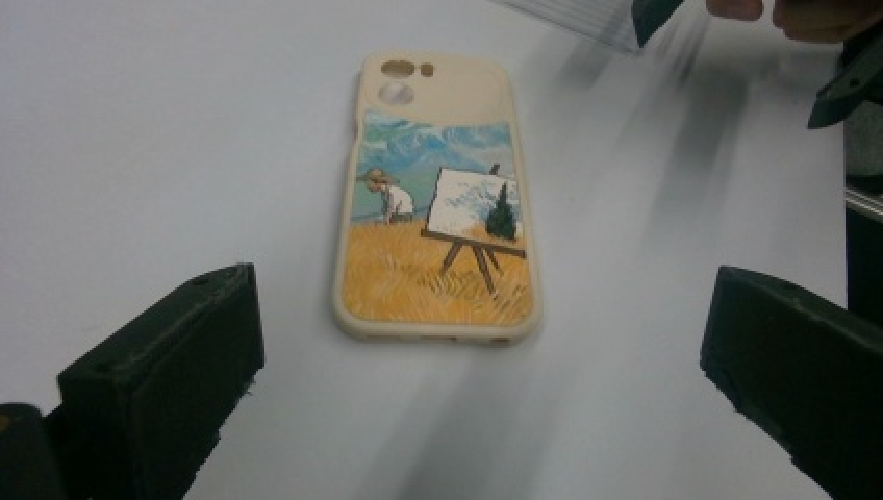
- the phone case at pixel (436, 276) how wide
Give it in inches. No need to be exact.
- 3 in
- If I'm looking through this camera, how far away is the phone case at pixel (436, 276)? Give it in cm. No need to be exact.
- 18 cm
